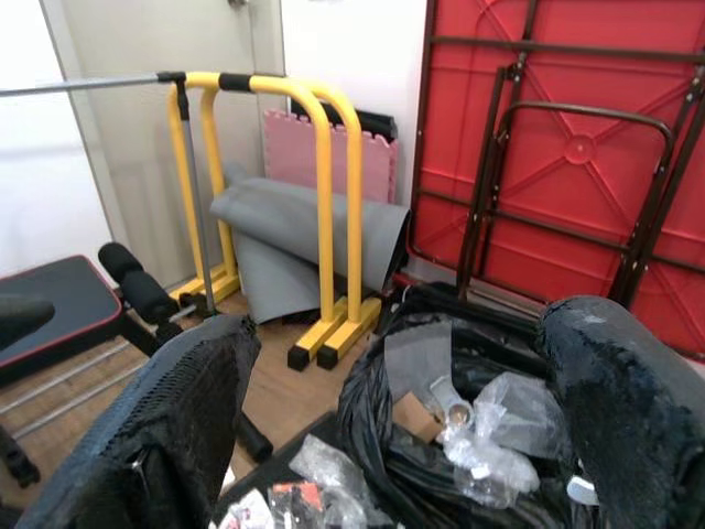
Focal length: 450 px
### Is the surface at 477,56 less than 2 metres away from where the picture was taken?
yes

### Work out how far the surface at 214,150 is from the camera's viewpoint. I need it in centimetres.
The surface at 214,150 sits about 131.9 centimetres away.

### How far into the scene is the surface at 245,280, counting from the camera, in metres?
The camera is 1.360 metres from the surface at 245,280.

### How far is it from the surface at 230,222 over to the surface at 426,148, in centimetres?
Looks like 61.6 centimetres.

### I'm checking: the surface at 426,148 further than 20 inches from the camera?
yes

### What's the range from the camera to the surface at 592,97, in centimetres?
92.6 centimetres, roughly.

